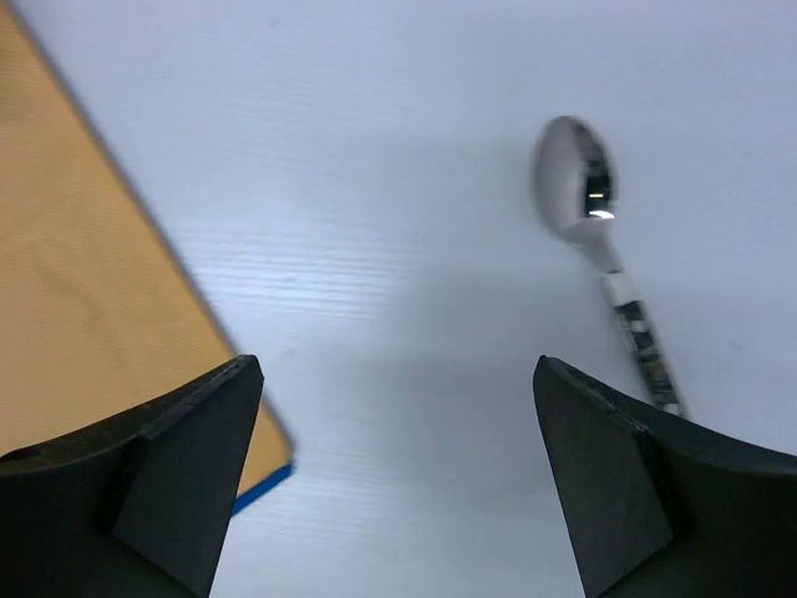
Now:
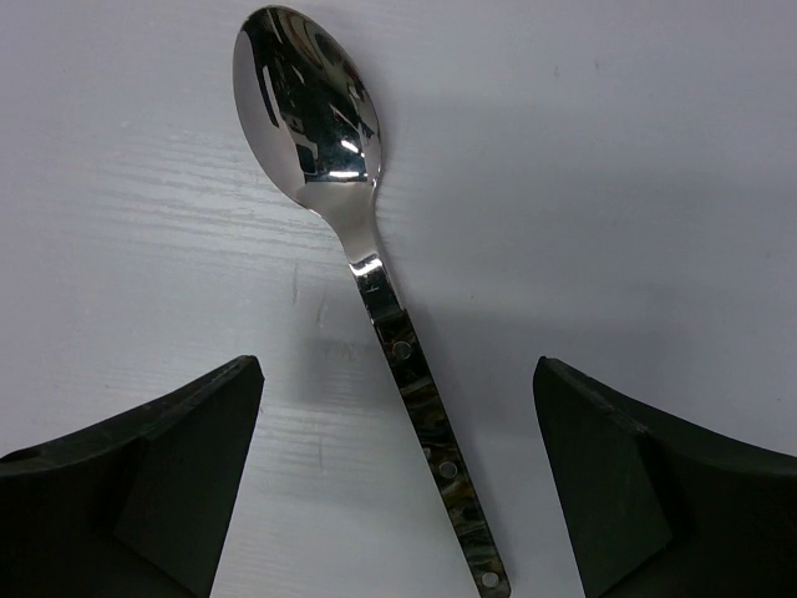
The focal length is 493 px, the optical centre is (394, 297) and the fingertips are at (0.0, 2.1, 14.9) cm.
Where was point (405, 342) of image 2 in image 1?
[642, 321]
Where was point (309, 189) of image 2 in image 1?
[575, 223]
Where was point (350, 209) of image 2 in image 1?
[597, 234]
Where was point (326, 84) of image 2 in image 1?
[592, 159]
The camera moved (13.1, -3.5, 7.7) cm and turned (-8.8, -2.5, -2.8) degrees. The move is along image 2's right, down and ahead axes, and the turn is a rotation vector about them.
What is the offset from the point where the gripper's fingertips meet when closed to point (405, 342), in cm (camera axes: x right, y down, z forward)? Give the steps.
Same point in image 1: (642, 321)
Lens distortion: small
With the camera's turn undone = (642, 321) rotated by (8.8, 2.5, 2.8) degrees = (671, 258)
Disparity in x = 671 - 405 = 266 px
Pixels from centre = 671 - 394 = 277 px
Depth = (focal length * move right - pixels from centre * move ahead) / disparity = (493 * 13.1 - 277 * 7.7) / 266 = (6458.3 - 2132.9) / 266 = 4325.4 / 266 = 16.3 cm
Right of the camera = (x - centre x) * depth / focal length = (405 - 394) * 16.3 / 493 = 0.4 cm
Down from the camera = (y - centre y) * depth / focal length = (342 - 297) * 16.3 / 493 = 1.5 cm
From the fingertips = (right, down, depth) - fingertips = (0.4, 1.5, 16.3) - (0.0, 2.1, 14.9) = (0.4, -0.6, 1.4) cm
Between the fingers? maybe
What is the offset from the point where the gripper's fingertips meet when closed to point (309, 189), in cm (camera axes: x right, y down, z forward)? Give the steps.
Same point in image 1: (575, 223)
Lens distortion: small
With the camera's turn undone = (575, 223) rotated by (8.8, 2.5, 2.8) degrees = (612, 151)
Disparity in x = 612 - 309 = 303 px
Pixels from centre = 612 - 394 = 218 px
Depth = (focal length * move right - pixels from centre * move ahead) / disparity = (493 * 13.1 - 218 * 7.7) / 303 = (6458.3 - 1678.6) / 303 = 4779.7 / 303 = 15.8 cm
Right of the camera = (x - centre x) * depth / focal length = (309 - 394) * 15.8 / 493 = -2.7 cm
Down from the camera = (y - centre y) * depth / focal length = (189 - 297) * 15.8 / 493 = -3.5 cm
From the fingertips = (right, down, depth) - fingertips = (-2.7, -3.5, 15.8) - (0.0, 2.1, 14.9) = (-2.7, -5.6, 0.9) cm
Between the fingers? no
